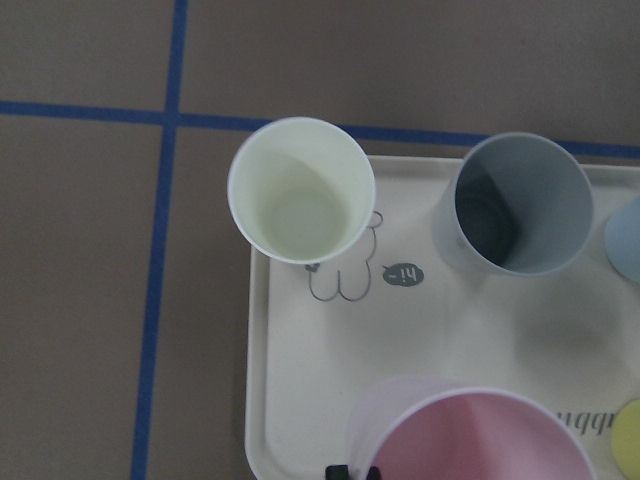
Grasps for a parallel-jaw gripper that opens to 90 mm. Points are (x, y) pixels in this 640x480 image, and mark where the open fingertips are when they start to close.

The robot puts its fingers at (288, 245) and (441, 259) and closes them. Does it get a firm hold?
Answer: No

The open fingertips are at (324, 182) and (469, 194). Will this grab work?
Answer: No

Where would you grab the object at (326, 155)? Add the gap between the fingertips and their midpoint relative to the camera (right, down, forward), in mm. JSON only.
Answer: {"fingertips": [[226, 182], [381, 191]], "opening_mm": 90, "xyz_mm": [-10, -32, 270]}

